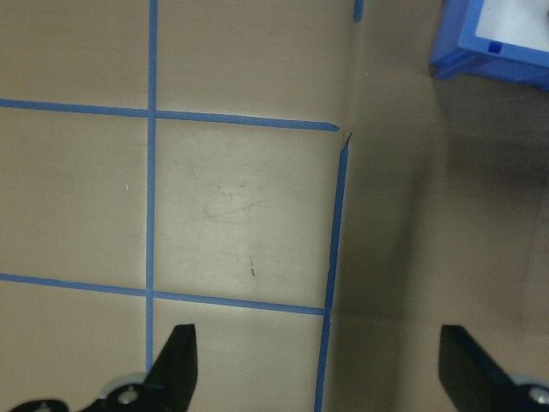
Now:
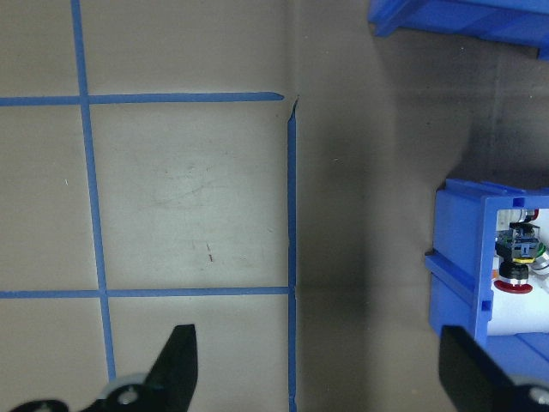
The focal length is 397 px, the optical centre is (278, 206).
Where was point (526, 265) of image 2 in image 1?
out of view
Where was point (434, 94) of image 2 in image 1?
[489, 139]
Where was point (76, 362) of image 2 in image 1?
[118, 354]
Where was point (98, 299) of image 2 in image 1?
[144, 298]
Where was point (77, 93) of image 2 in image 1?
[146, 107]
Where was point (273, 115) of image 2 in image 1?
[326, 144]
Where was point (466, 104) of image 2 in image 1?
[521, 151]
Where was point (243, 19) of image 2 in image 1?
[308, 51]
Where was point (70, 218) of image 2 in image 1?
[127, 221]
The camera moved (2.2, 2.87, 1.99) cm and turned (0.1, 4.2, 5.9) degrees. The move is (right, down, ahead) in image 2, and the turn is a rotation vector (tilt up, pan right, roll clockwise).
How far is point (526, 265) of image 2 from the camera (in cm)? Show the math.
Match in image 1: out of view, so can't triangulate
Depth ~ 46.5 cm
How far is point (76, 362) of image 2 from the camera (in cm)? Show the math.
Match in image 1: (118, 354)
Lens distortion: small
Corrected for the turn = (118, 354) rotated by (-0.1, -4.2, -5.9) degrees = (100, 377)
Shift in x = 100 - 76 = 24 px
Pixels from centre = 100 - 278 = -178 px
Depth = (focal length * move right - pixels from centre * move ahead) / shift = (397 * 2.2 - (-178) * 1.99) / 24 = (873.4 - (-354.22)) / 24 = 1227.62 / 24 = 51.2 cm
